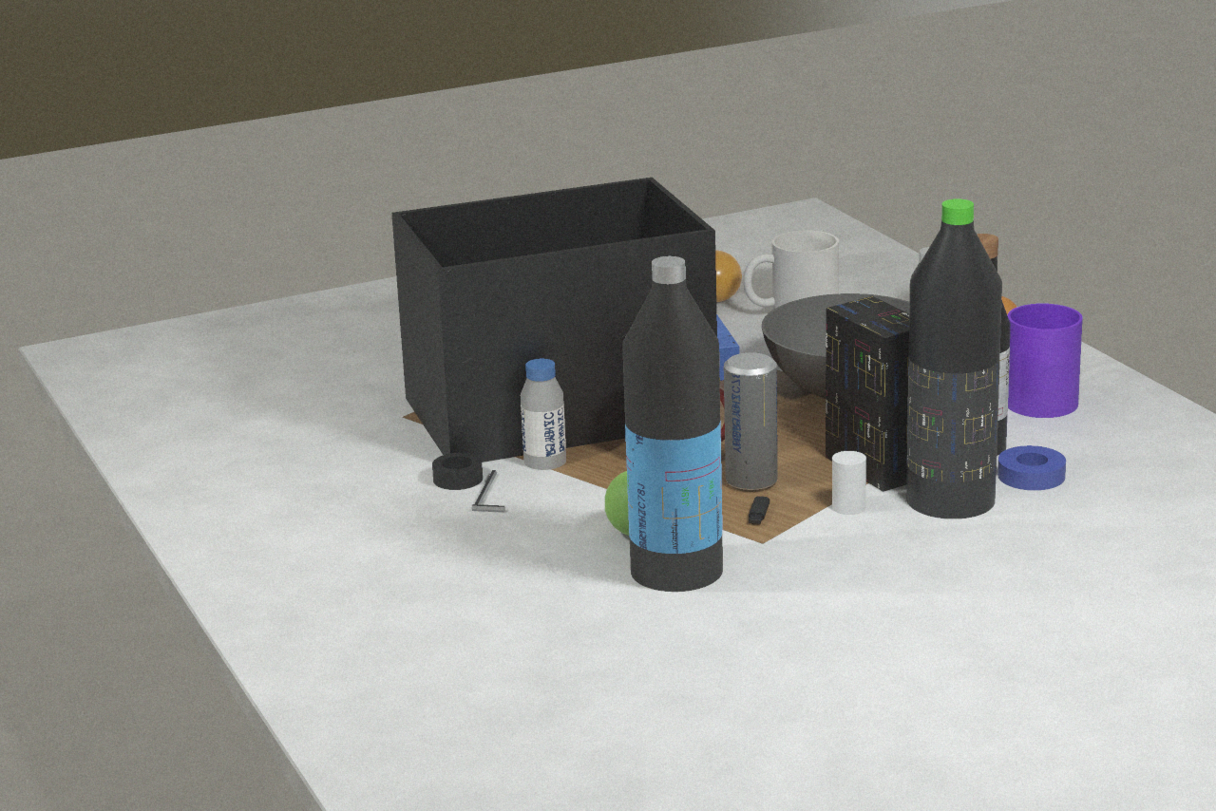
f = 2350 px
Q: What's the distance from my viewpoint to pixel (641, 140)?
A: About 6.63 metres.
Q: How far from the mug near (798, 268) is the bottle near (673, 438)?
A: About 0.69 metres.
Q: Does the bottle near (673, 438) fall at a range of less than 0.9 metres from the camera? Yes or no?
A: No.
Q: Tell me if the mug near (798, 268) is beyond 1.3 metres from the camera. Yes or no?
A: Yes.
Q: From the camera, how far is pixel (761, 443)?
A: About 2.36 metres.
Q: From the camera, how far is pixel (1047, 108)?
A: About 6.77 metres.
